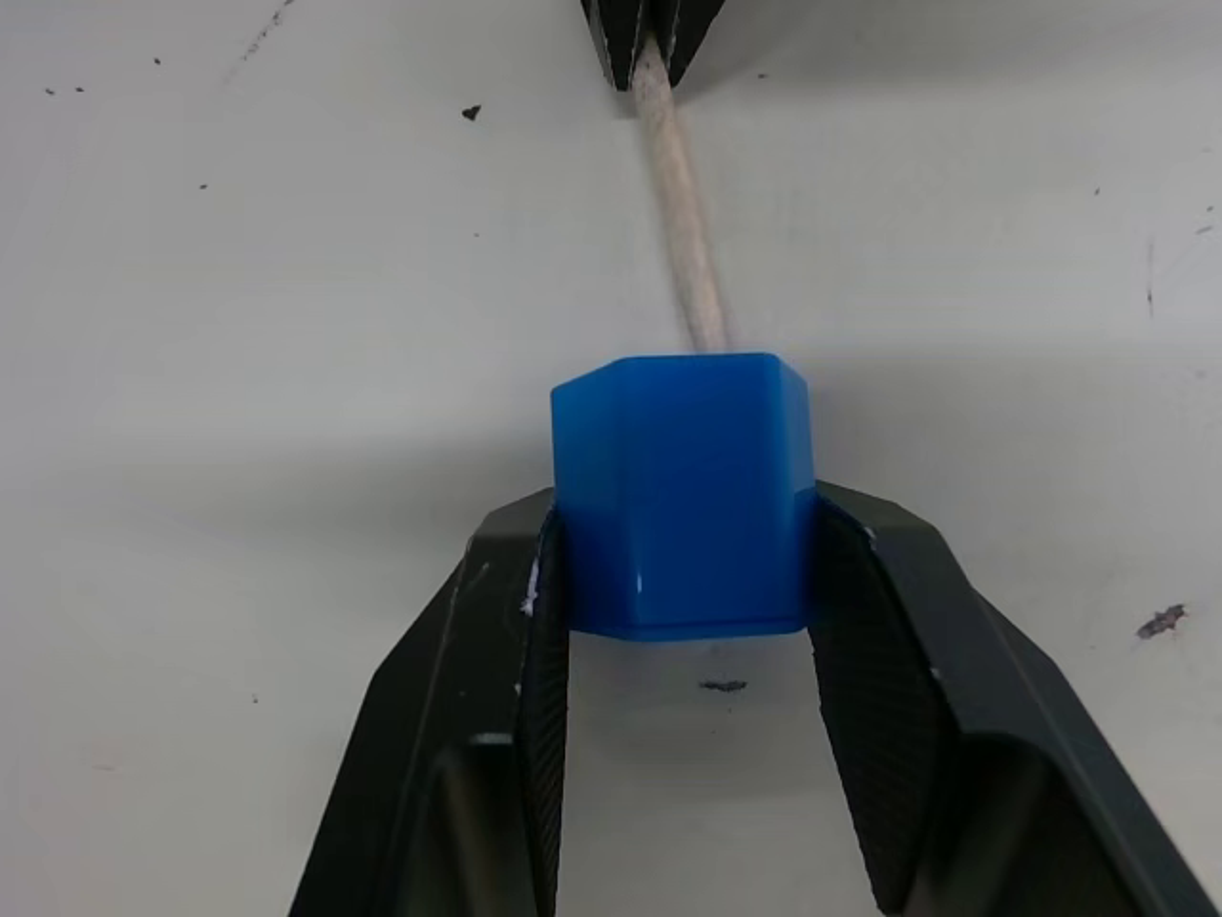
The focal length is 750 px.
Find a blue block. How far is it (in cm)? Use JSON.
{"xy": [680, 493], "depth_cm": 7.9}
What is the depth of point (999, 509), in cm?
9.8
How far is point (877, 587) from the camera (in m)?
0.071
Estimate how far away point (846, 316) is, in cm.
10.1
